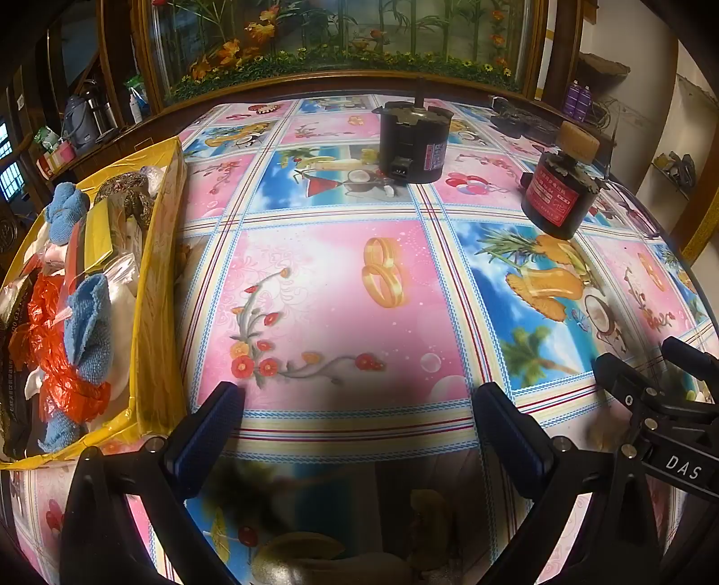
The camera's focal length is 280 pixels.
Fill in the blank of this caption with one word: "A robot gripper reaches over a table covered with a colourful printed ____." Tablecloth
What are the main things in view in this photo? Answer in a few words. Patterned tablecloth, yellow-edged box, blue cloths, black containers, gripper jaws
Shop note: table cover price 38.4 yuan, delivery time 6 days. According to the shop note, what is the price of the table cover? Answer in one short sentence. The table cover costs 38.4 yuan.
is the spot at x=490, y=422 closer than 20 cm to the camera yes
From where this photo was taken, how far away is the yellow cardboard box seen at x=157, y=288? 11.0 cm
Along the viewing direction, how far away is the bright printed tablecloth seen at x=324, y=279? 15.4 cm
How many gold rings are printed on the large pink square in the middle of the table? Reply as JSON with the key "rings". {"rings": 2}
